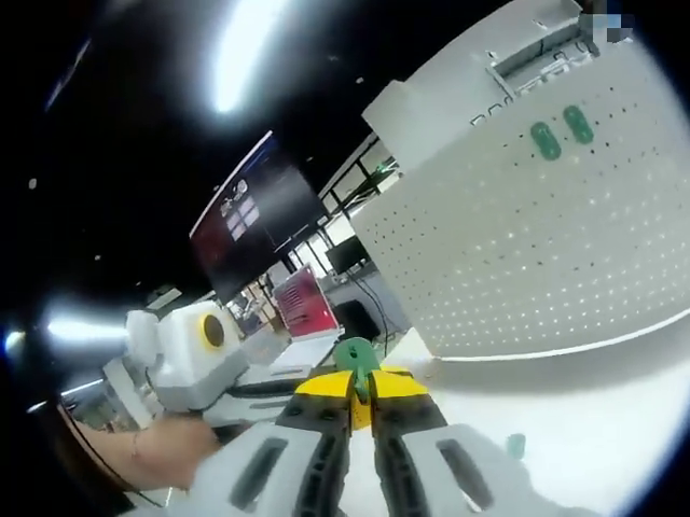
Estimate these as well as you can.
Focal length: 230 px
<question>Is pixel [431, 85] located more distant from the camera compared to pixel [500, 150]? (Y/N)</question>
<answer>Y</answer>
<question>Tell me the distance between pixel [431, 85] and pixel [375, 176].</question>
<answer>They're about 213.7 centimeters apart.</answer>
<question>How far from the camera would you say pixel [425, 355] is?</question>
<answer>It's 52.4 centimeters away.</answer>
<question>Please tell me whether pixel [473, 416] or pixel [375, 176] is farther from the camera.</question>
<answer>Pixel [375, 176] is farther.</answer>
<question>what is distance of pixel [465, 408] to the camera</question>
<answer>30.0 centimeters, roughly.</answer>
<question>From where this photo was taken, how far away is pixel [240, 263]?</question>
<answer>Depth: 72.9 centimeters.</answer>
